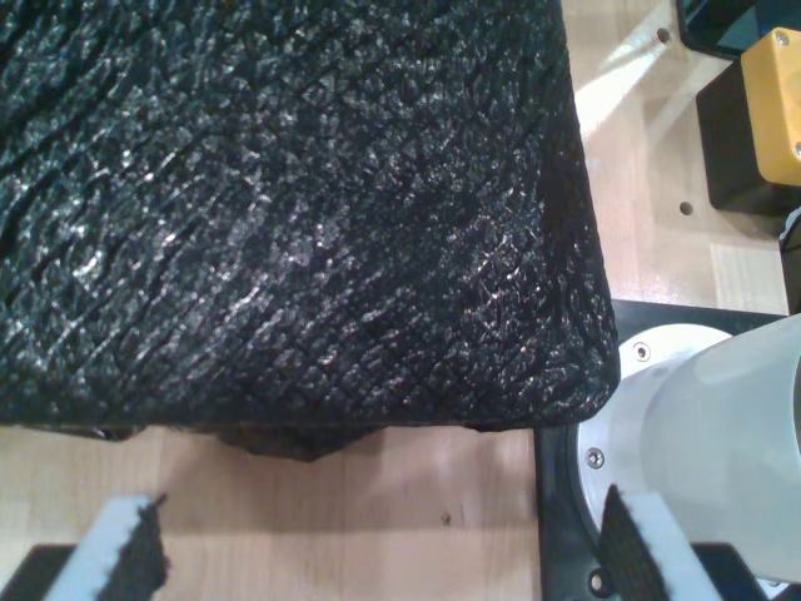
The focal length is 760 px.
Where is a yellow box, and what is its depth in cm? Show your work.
Pixel: (774, 108)
Edges: (770, 31), (770, 182)
Apparent span = 182 − 31 = 151 px
Real span ≈ 6.9 cm
Depth = focal length × real span / apparent span = 760 × 6.9 / 151 = 34.7 cm
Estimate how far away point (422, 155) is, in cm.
23.9
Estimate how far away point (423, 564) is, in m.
0.300
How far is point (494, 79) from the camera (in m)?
0.261
